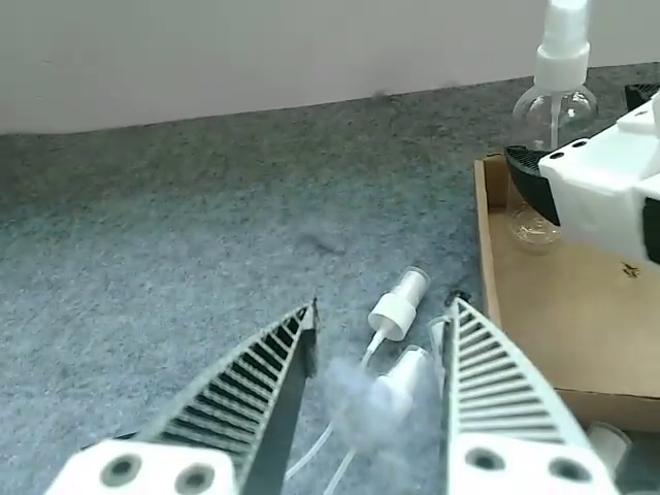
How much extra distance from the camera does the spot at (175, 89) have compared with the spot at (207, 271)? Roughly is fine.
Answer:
Something like 0.13 m.
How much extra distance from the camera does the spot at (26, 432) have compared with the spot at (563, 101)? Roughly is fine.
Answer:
Something like 0.05 m.
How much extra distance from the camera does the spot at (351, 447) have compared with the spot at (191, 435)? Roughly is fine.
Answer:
Something like 0.15 m.
